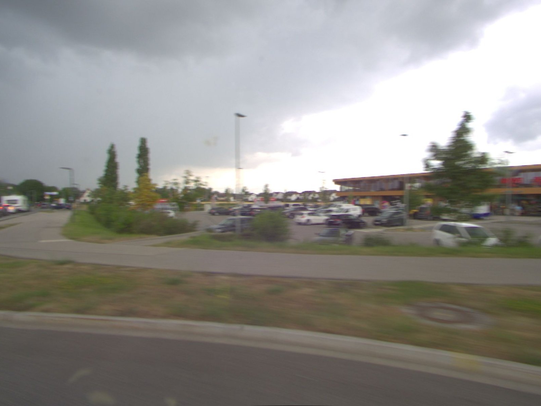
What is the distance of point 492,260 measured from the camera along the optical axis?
829cm

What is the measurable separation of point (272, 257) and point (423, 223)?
33.9 meters

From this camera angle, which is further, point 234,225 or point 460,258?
point 234,225

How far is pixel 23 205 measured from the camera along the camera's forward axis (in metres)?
54.1

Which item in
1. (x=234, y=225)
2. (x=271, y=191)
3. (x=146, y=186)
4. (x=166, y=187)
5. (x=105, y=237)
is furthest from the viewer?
(x=271, y=191)

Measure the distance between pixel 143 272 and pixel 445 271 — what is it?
6487mm

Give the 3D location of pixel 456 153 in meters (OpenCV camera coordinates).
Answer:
(7.00, -1.81, 12.13)

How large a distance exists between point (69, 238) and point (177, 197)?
7.02 metres

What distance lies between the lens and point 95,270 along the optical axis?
299 inches

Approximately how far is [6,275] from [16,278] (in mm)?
401

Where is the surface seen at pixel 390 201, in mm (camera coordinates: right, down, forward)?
(26809, -390, 72951)

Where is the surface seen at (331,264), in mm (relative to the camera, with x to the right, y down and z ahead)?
(1478, 1433, 7916)

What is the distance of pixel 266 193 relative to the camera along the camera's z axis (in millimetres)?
52642

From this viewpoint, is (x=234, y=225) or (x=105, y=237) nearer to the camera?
(x=105, y=237)

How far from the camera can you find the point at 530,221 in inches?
1659

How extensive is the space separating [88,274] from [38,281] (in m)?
0.84

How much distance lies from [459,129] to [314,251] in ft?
25.6

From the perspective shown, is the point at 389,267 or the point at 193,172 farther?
the point at 193,172

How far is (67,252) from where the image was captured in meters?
10.2

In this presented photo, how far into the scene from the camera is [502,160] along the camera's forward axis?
41.5 ft

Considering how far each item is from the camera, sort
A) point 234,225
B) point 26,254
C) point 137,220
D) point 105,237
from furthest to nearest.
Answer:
point 234,225
point 137,220
point 105,237
point 26,254

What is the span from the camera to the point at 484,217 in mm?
44372

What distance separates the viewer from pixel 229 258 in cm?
903
